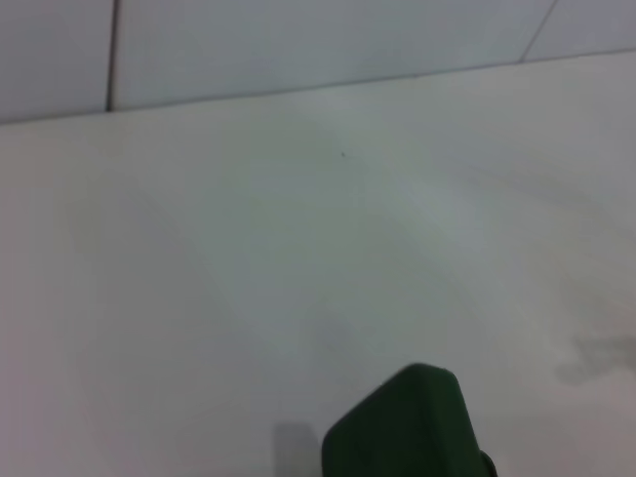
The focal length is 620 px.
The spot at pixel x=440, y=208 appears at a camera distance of 0.417m.
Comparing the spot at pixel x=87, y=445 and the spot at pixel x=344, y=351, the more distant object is the spot at pixel x=344, y=351.
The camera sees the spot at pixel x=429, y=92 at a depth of 0.523m.
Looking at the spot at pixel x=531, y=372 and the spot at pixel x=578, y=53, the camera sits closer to the spot at pixel x=531, y=372.
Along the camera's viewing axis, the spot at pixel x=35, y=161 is 0.336m out.
